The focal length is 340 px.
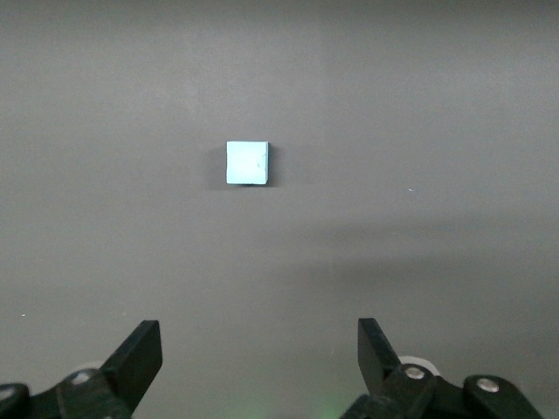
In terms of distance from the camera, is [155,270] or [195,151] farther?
[155,270]

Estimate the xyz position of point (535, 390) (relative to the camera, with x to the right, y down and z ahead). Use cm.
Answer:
(47.6, 33.3, 63.2)

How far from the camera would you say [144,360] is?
0.439 feet

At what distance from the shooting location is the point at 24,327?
0.620 meters

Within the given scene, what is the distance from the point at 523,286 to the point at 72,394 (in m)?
0.699

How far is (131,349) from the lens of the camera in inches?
4.84

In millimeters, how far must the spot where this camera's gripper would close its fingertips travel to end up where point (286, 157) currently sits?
420

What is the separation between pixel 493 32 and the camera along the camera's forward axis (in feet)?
1.684

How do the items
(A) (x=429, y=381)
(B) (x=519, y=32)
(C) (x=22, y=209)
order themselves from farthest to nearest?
(C) (x=22, y=209) → (B) (x=519, y=32) → (A) (x=429, y=381)

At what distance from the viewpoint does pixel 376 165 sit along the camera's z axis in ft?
1.820

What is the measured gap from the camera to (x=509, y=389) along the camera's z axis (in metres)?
0.095

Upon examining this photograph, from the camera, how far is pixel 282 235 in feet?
1.904

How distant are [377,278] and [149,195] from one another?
0.418 metres

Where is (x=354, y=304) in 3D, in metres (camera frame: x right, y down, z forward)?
(0.128, 0.162, 0.602)

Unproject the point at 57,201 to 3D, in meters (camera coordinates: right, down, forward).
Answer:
(-0.384, -0.021, 0.573)

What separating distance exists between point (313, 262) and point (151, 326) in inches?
18.23

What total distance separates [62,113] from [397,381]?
0.629m

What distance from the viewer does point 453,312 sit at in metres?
0.603

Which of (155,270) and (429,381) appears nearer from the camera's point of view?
(429,381)

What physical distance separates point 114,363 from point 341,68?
0.518 metres

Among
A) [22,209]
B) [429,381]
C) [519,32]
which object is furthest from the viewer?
[22,209]

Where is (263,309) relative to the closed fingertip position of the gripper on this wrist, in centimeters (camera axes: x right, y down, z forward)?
(-2.4, 11.0, 44.3)

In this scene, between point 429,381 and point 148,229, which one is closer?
point 429,381

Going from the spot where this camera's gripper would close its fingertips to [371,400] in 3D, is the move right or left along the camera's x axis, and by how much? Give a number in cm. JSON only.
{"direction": "right", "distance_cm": 3.4}

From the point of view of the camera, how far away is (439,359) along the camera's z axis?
62.2 cm

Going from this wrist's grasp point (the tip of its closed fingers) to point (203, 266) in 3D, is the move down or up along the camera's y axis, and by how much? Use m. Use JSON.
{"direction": "down", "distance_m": 0.031}

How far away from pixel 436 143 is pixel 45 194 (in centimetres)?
65.8
